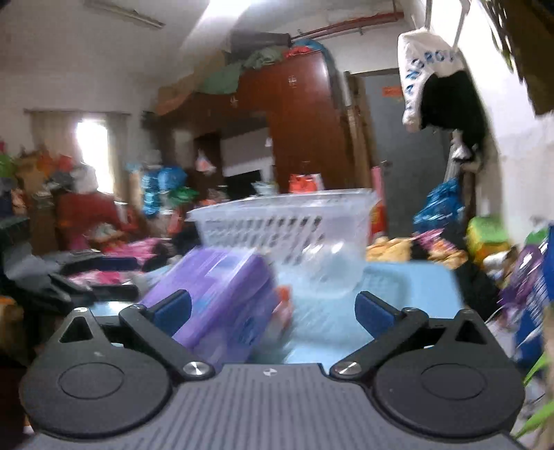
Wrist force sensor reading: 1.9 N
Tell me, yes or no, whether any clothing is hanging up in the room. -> Yes, on the right.
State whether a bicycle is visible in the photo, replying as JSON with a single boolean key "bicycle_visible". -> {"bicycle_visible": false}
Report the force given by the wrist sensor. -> 1.9 N
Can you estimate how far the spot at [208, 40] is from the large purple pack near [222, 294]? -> About 3.75 meters
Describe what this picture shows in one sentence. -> A gripper with two dark fingers faces a light blue surface holding a purple pack and a white container, in a cluttered room with tall brown wooden furniture behind.
